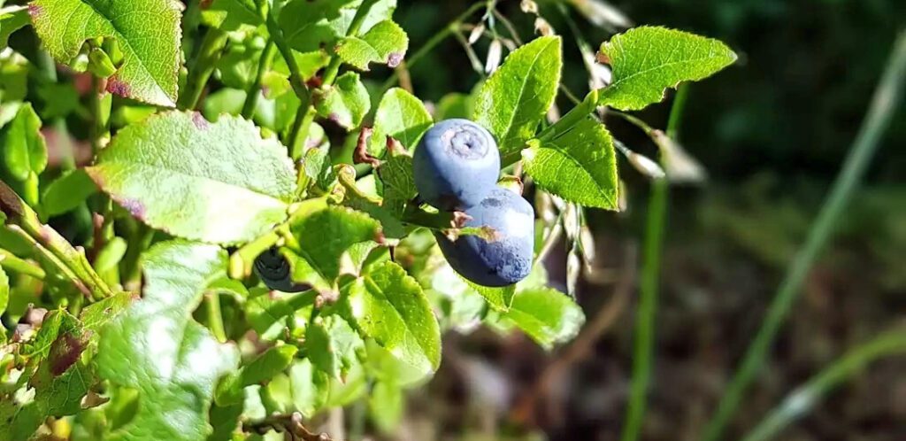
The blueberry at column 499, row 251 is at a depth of fifteen centimetres.
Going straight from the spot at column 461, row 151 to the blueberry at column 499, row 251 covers one centimetre.
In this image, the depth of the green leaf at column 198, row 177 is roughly fourteen centimetres.
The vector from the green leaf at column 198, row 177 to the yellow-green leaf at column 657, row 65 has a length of four centimetres.
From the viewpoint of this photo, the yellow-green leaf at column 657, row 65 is sixteen centimetres away.
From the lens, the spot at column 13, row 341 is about sixteen centimetres away.
